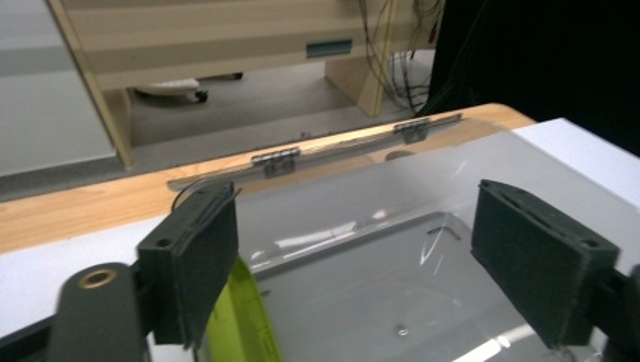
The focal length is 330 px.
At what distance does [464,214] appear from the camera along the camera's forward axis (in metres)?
0.30

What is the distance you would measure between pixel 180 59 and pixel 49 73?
0.40 m

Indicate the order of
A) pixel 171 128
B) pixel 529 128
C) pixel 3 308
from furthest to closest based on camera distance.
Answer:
pixel 171 128 > pixel 529 128 > pixel 3 308

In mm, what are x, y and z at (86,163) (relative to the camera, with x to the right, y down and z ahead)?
(-929, -68, 1288)

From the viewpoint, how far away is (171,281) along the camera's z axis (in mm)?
65

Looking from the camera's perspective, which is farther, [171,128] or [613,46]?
[171,128]

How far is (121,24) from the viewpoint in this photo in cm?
104.6

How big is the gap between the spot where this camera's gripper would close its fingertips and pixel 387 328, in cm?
14.5

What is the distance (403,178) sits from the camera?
1.121 feet

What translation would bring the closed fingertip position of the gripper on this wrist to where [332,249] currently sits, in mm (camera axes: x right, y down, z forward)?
(0, 49, 156)

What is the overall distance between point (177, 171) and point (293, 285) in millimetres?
213

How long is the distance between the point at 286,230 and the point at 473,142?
0.555ft

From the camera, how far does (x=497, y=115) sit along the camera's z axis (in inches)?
19.45

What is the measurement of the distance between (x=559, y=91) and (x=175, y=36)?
54.84 inches

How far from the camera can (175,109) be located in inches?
67.51

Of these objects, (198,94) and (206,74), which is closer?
(206,74)

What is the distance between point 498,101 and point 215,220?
159.8 centimetres

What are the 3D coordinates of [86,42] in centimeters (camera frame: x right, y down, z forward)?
(-74.7, -44.0, 103.5)

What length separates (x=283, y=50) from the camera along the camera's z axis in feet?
4.32

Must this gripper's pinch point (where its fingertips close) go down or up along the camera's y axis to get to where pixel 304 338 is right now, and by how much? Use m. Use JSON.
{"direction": "down", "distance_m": 0.095}

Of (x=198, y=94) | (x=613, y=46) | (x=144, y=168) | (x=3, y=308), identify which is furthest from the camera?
(x=198, y=94)

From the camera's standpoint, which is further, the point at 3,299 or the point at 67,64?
the point at 67,64

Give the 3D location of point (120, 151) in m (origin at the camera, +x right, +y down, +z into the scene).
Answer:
(-0.801, -0.116, 1.297)

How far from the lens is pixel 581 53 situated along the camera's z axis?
1.09 m

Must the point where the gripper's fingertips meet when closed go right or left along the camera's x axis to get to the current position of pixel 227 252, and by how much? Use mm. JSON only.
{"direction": "left", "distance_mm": 35}

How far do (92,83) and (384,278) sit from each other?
4.141 ft

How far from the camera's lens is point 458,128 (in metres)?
0.25
